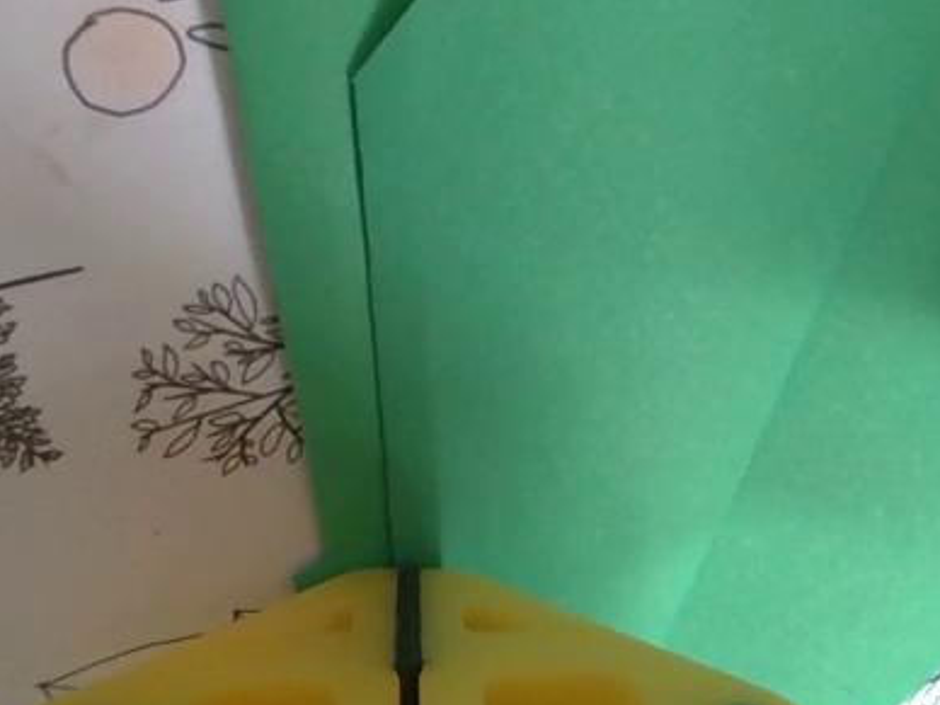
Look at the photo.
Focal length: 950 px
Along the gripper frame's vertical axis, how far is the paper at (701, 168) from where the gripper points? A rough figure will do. Up: 0.04 metres
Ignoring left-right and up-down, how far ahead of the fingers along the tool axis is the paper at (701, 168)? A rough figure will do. 0.01 metres
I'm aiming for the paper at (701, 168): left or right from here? Right
